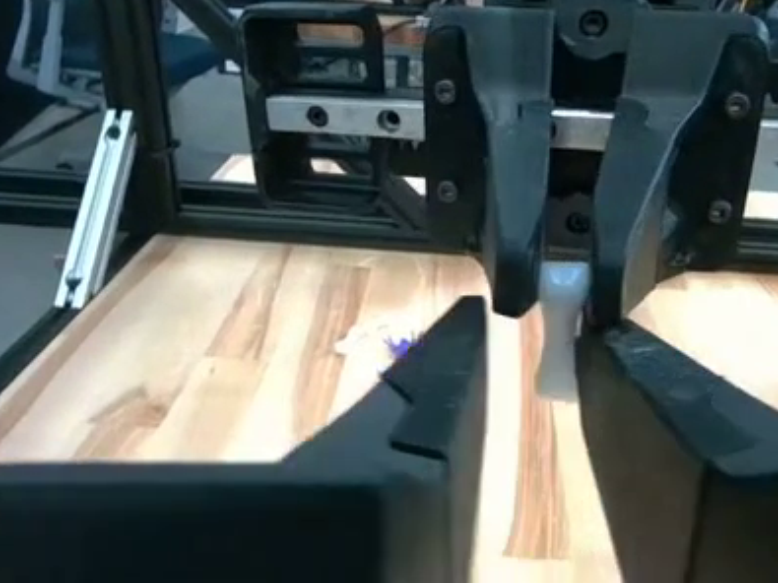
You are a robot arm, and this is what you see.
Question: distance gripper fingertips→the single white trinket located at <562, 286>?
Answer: About 1.1 cm.

